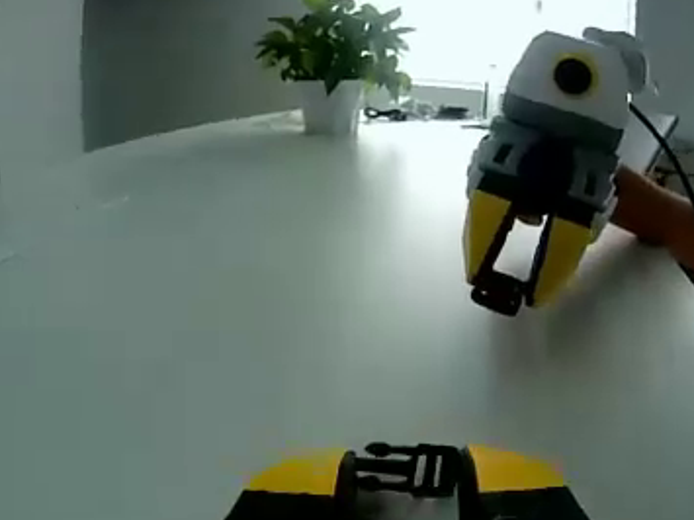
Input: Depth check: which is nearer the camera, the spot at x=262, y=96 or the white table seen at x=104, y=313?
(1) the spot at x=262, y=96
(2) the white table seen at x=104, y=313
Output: (2)
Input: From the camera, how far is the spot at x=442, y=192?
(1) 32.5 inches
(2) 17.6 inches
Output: (2)
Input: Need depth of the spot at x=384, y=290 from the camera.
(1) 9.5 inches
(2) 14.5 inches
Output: (1)
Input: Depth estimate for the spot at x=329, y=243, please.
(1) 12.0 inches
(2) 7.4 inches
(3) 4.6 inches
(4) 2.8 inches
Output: (1)
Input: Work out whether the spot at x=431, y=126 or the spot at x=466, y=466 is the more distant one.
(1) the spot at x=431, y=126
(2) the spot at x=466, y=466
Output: (1)
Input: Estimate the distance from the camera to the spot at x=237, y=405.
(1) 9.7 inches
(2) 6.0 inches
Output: (2)
